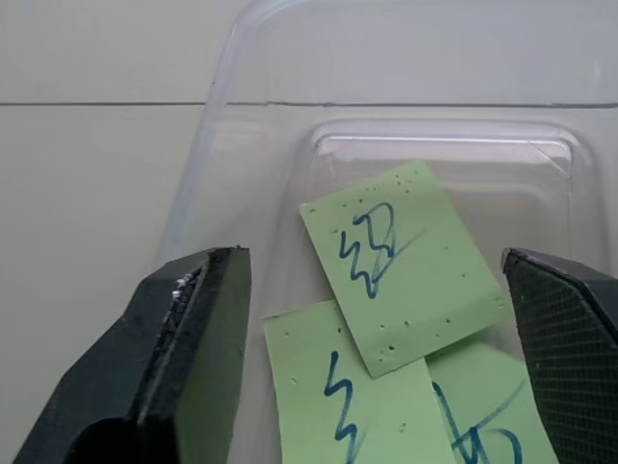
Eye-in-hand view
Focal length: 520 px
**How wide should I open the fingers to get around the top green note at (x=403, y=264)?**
1.9 inches.

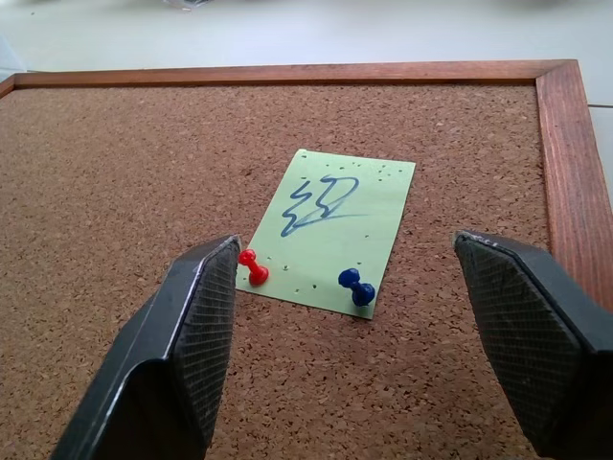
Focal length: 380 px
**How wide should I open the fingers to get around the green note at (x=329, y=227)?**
2.1 inches.

